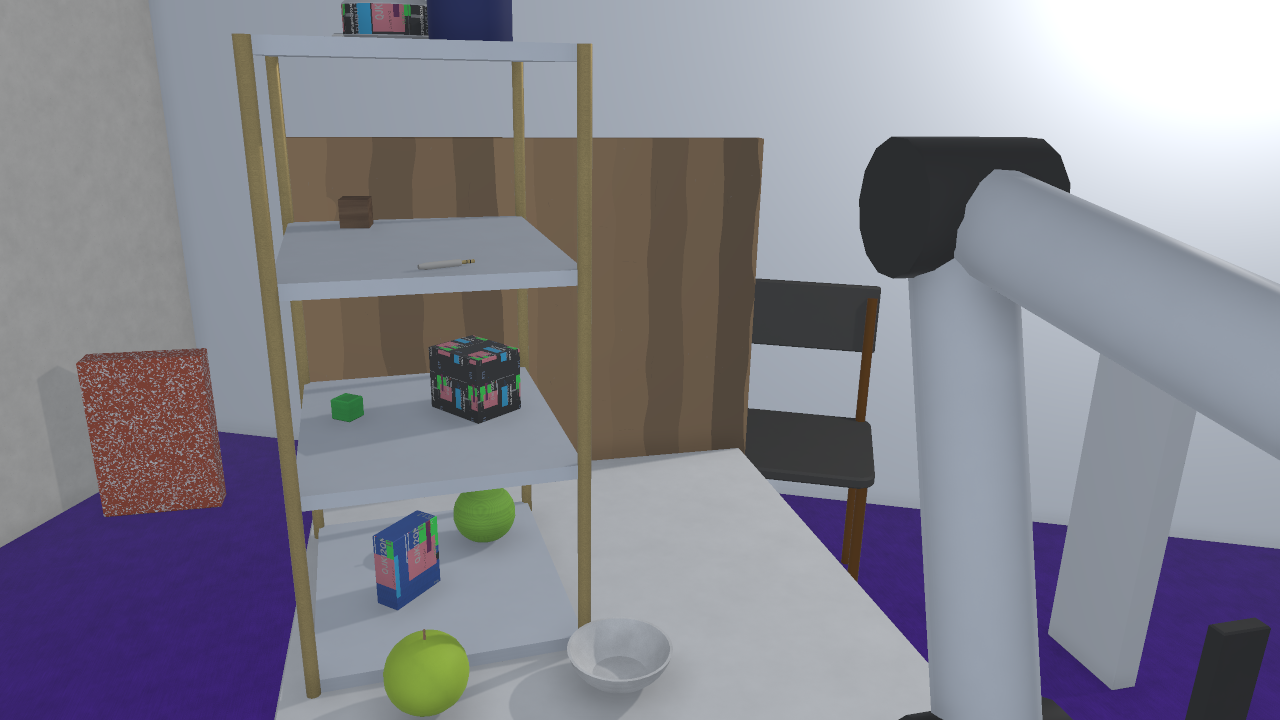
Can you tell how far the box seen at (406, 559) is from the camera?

Around 0.974 m.

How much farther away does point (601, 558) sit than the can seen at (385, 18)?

It's 0.335 m deeper.

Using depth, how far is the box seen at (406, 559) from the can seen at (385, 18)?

It comes to 0.549 m.

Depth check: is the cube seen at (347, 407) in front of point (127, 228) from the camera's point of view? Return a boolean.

True

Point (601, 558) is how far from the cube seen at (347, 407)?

roughly 0.363 m

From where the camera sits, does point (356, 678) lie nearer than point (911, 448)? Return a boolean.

True

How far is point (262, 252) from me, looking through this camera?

Looks like 0.728 m.

